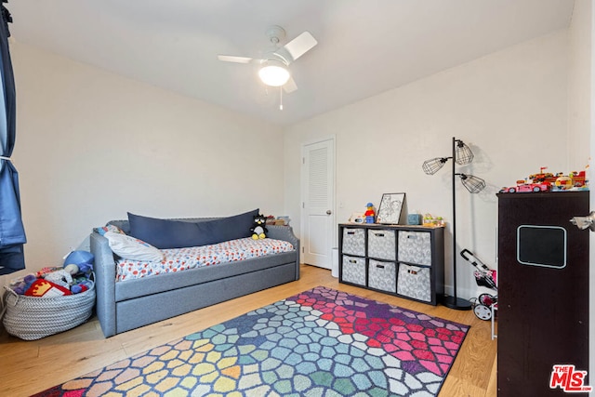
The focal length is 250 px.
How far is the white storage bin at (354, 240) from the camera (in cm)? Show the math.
Opposite edges: (353, 228), (353, 255)
Physical size ≈ 33.7 cm
Size in the image = 255 − 228 = 27 px
Distance from the camera = focal length × physical size / size in the image = 250 × 33.7 / 27 = 312.0 cm
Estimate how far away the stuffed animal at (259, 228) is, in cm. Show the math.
Opposite edges: (259, 213), (259, 239)
Physical size ≈ 37.4 cm
Size in the image = 239 − 213 = 26 px
Distance from the camera = focal length × physical size / size in the image = 250 × 37.4 / 26 = 359.6 cm
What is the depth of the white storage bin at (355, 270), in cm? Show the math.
Opposite edges: (353, 256), (353, 284)
Physical size ≈ 34.3 cm
Size in the image = 284 − 256 = 28 px
Distance from the camera = focal length × physical size / size in the image = 250 × 34.3 / 28 = 306.2 cm
